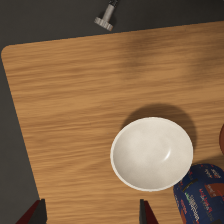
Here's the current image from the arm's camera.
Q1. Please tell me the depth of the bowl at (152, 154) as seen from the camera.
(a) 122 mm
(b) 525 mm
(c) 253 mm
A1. (c)

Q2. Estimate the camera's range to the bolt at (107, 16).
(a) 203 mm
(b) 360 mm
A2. (a)

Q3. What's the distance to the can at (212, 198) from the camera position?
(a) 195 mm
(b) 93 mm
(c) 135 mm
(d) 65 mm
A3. (a)

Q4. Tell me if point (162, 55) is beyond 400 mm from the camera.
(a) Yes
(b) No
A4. (b)

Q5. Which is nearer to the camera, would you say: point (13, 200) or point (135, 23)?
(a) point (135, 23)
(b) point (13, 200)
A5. (a)

